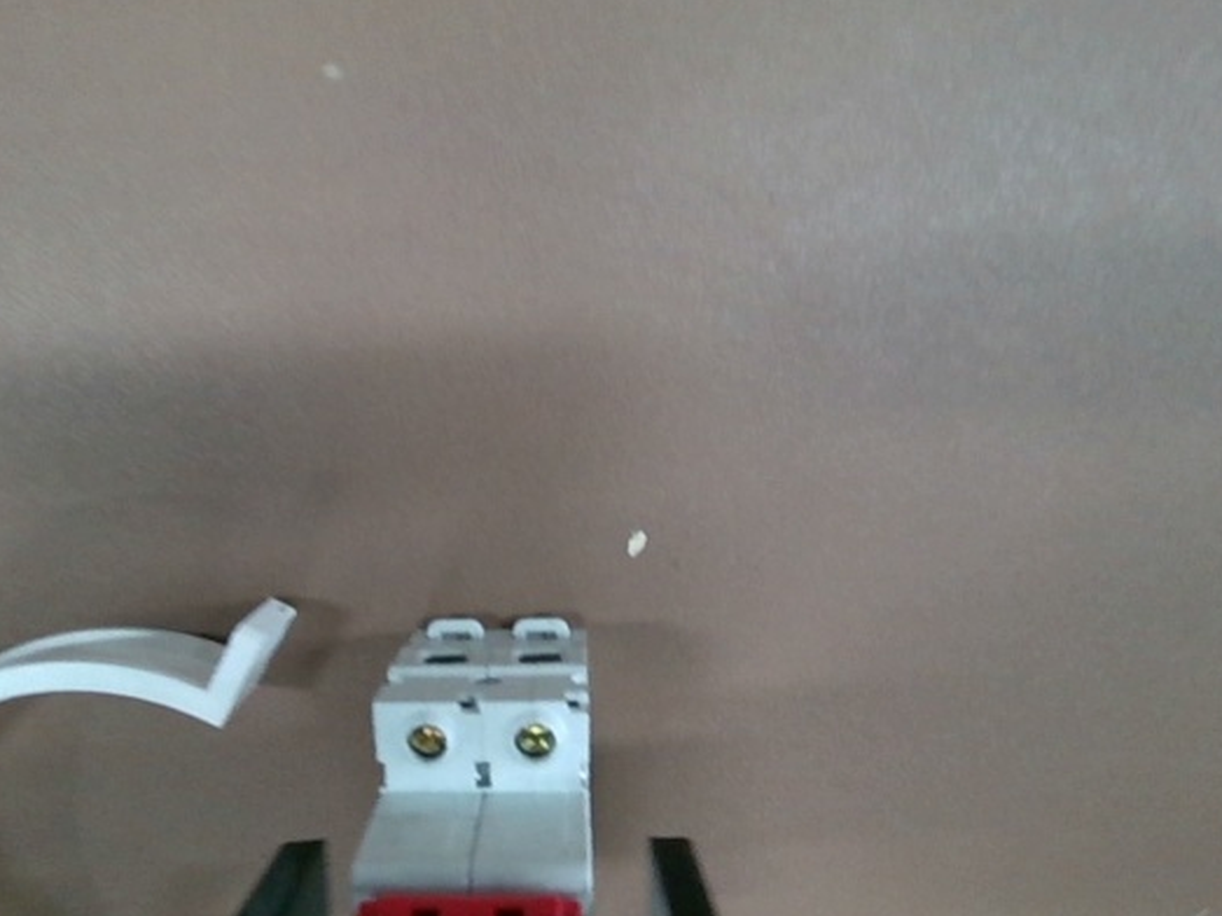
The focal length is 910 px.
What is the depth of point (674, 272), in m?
0.174
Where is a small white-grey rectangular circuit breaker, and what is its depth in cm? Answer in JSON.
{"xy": [480, 872], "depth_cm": 13.7}
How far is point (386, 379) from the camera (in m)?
0.182
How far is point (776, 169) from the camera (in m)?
0.169
